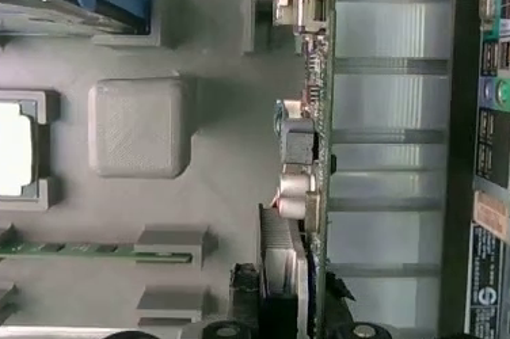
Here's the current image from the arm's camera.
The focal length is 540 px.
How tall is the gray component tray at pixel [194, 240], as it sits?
about 0.031 m
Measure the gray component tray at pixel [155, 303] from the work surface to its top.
about 0.029 m
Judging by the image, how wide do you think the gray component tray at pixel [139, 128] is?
about 0.030 m
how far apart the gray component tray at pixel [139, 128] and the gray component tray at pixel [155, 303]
about 0.169 m
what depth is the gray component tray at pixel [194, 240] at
about 0.287 m
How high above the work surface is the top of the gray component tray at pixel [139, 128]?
about 0.148 m
